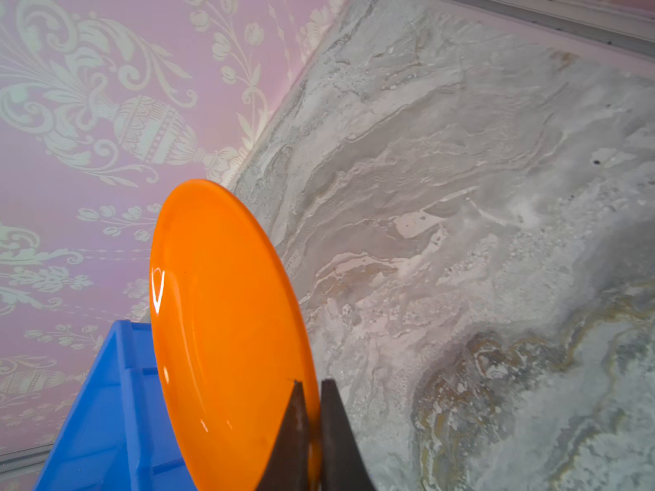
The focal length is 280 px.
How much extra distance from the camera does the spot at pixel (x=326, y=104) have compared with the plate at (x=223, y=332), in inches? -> 7.0
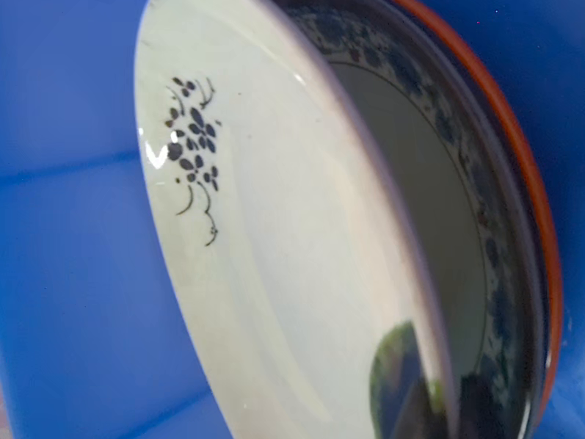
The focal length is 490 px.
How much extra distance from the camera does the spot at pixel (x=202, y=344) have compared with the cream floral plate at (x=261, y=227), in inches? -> 1.4
